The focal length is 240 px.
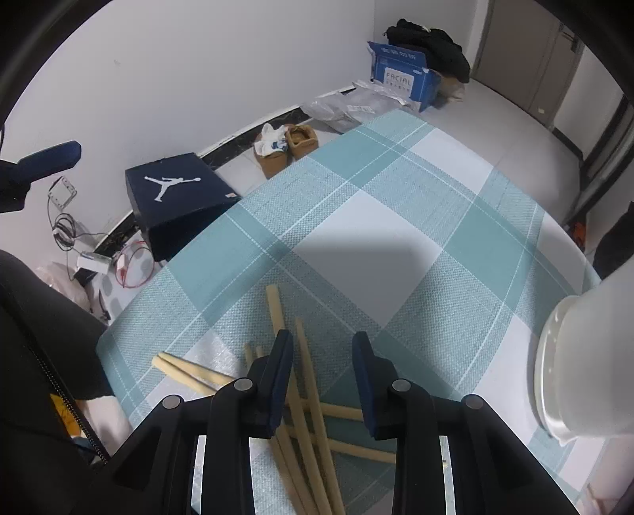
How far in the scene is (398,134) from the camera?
19.9 cm

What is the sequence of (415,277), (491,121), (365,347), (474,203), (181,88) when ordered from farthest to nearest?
(491,121), (181,88), (474,203), (415,277), (365,347)

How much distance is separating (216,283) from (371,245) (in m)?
0.100

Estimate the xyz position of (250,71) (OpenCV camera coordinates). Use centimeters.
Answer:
(-24.1, -66.2, 56.3)

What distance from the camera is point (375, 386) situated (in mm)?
78

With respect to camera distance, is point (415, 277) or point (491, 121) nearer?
point (415, 277)

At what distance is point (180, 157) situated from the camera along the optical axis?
609 mm

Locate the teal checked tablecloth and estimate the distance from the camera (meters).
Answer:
(396,222), 0.158 meters

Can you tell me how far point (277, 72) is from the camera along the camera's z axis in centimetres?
62.7

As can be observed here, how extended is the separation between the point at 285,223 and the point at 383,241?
0.065m

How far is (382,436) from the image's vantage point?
0.203ft

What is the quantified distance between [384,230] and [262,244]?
0.079 m

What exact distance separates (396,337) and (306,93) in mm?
1005

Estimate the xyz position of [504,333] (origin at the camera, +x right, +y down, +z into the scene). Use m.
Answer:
(0.119, 0.038, 0.125)

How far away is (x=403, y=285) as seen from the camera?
0.460 feet

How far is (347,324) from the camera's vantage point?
0.132 meters

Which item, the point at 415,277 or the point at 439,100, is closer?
the point at 415,277

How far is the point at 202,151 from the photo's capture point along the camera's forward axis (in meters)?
0.685
